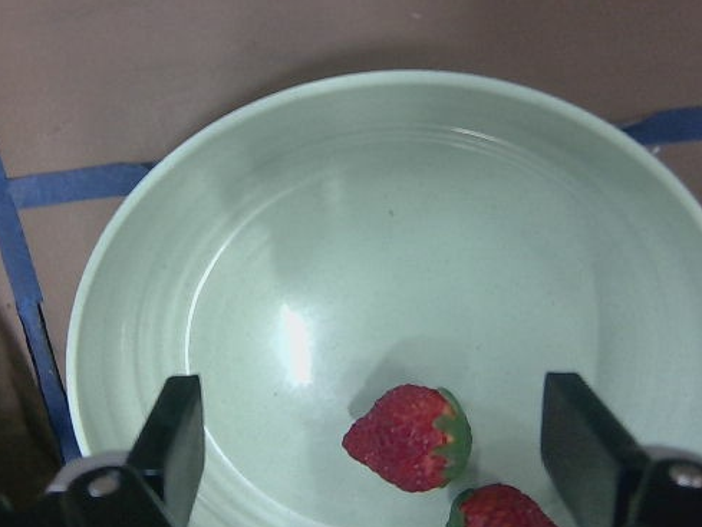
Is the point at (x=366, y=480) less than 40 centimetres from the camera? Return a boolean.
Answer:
true
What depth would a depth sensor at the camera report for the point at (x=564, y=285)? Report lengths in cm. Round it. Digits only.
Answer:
20
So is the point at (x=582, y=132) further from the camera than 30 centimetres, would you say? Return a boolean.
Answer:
false
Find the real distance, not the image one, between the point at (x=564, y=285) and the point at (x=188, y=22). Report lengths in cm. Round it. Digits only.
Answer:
13
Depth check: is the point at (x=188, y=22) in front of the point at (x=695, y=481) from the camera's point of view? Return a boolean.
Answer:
false
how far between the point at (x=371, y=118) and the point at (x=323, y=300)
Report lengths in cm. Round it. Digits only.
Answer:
6
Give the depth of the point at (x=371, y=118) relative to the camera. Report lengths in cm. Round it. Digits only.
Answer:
18
